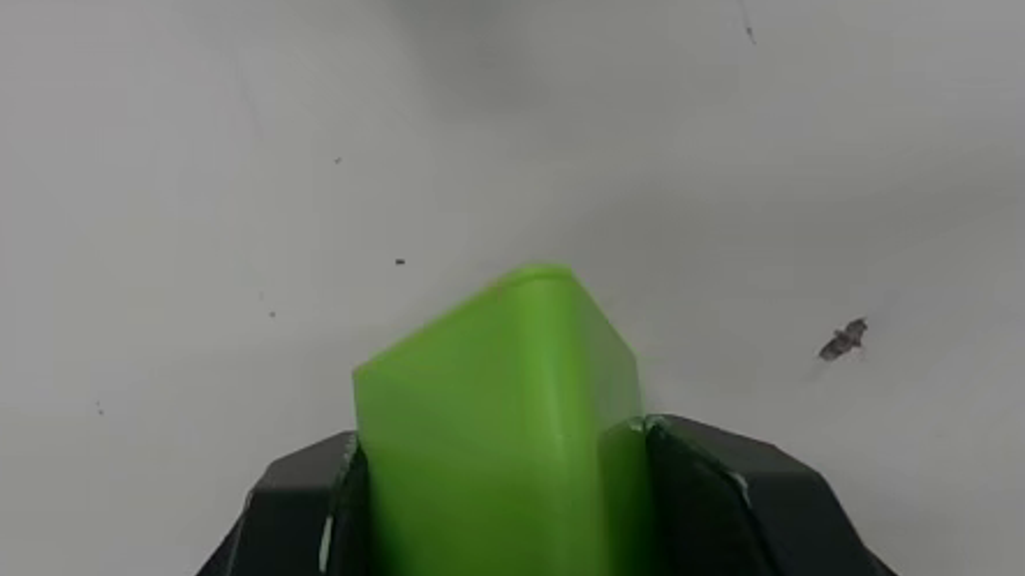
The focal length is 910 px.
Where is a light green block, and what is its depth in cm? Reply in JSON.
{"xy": [498, 459], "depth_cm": 8.1}
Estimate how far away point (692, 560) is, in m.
0.078
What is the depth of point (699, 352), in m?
0.104
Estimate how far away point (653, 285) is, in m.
0.107
